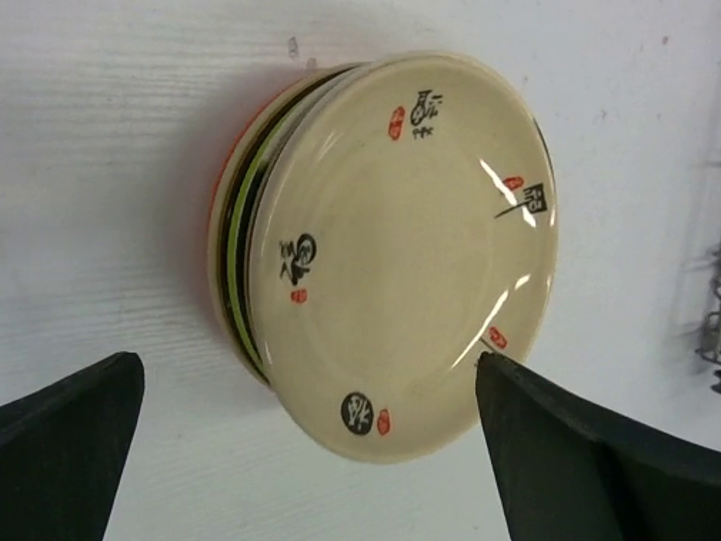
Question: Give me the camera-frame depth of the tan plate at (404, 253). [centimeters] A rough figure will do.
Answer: 23 cm.

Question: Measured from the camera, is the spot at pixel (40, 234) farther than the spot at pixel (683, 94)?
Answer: no

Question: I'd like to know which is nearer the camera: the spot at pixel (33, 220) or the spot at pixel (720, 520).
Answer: The nearer one is the spot at pixel (720, 520).

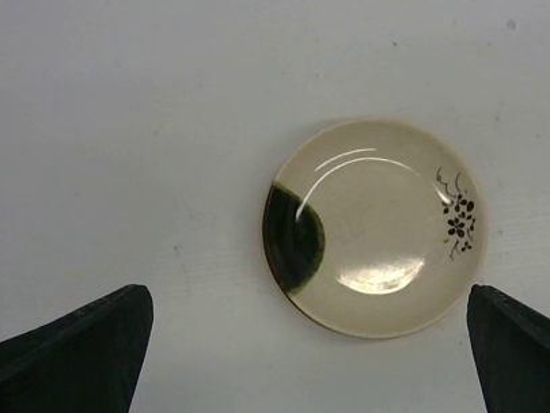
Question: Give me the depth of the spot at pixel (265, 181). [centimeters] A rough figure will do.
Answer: 41 cm.

